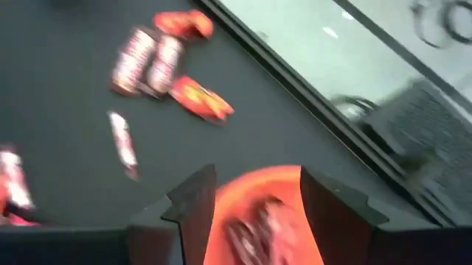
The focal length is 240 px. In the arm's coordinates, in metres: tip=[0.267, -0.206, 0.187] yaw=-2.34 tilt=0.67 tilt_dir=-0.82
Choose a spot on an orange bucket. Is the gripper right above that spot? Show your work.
Orange bucket: at (257, 196)
Spot straight below the gripper: (248, 189)
Error right in the image ≈ 0.017 m
Error up in the image ≈ 0.000 m
Image right, in the arm's axes = (cos(yaw), sin(yaw)) = (cos(-2.34), sin(-2.34)) = (-0.696, -0.718)
Image up, in the arm's axes = (-sin(yaw), cos(yaw)) = (0.718, -0.696)
Move = error right × image right + error up × image up = 0.017 × (-0.696, -0.718) + 0.000 × (0.718, -0.696) = (-0.012, -0.012) m
New position = tip + move = (0.267, -0.206) + (-0.012, -0.012) = (0.255, -0.218) m
Distance to move = √((-0.012)² + (-0.012)²) = 0.017 m
Lined up (within 0.02 m)? 0.017 < 0.02, so yes
